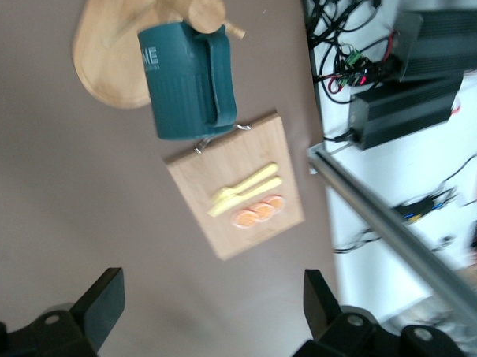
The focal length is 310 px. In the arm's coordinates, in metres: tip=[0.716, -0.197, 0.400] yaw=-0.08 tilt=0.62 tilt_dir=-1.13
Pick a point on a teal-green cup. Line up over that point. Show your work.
Teal-green cup: at (187, 61)
Where the gripper would land: (138, 74)
Error right in the image ≈ 0.027 m
Error up in the image ≈ 0.079 m
Image right, in the arm's axes = (cos(yaw), sin(yaw)) = (cos(-0.08), sin(-0.08)) = (0.997, -0.080)
Image up, in the arm's axes = (-sin(yaw), cos(yaw)) = (0.080, 0.997)
Move = error right × image right + error up × image up = 0.027 × (0.997, -0.080) + 0.079 × (0.080, 0.997) = (0.033, 0.077) m
Target = tip + move = (0.716, -0.197) + (0.033, 0.077) = (0.749, -0.120) m
Distance to move = √(0.033² + 0.077²) = 0.084 m
Lined up to begin with (within 0.02 m)? 0.084 ≥ 0.02, so no
